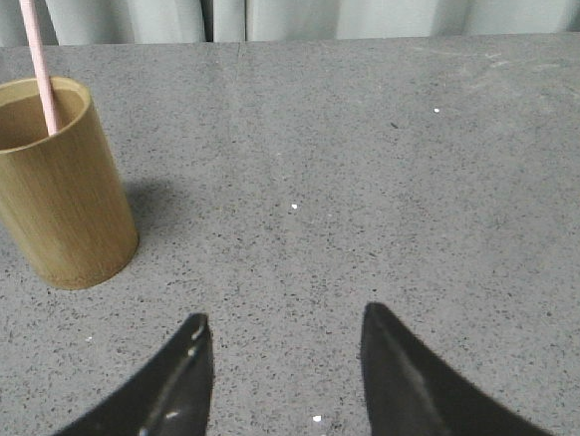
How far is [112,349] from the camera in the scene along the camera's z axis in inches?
12.74

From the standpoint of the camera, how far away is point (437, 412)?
71 mm

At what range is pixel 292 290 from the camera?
355 mm

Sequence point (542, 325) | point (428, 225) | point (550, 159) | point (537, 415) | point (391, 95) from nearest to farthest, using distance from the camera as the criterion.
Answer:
point (537, 415) < point (542, 325) < point (428, 225) < point (550, 159) < point (391, 95)

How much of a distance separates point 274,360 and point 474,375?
125mm

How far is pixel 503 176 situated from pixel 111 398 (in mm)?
427

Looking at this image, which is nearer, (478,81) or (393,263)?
(393,263)

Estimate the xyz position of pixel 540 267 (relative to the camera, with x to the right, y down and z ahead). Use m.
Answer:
(0.184, 0.037, 0.368)

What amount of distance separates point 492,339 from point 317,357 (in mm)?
116

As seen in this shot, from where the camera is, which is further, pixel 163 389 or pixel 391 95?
pixel 391 95

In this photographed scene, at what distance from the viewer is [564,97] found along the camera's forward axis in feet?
1.721

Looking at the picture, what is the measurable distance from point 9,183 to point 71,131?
0.147ft

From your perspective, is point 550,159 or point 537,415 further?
point 550,159

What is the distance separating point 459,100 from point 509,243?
0.201 m

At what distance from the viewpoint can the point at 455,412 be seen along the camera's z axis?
2.78 inches

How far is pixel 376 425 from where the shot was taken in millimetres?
102

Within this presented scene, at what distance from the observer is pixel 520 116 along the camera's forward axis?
50.3 centimetres

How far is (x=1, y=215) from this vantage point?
0.303 metres

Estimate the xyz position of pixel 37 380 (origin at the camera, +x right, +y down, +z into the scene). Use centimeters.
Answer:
(-15.8, 10.2, 30.9)

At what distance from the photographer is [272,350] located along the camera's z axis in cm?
32.2

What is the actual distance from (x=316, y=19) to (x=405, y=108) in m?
0.204

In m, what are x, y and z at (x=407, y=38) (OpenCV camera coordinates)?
(0.147, -0.226, 0.621)

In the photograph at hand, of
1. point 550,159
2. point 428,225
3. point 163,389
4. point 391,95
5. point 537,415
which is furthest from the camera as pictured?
point 391,95
